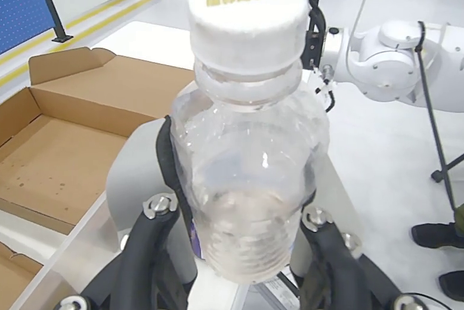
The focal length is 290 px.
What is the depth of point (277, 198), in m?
0.10
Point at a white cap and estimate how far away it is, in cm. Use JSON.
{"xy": [247, 16], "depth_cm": 7.0}
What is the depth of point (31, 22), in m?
2.26
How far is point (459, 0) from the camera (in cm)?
354.0
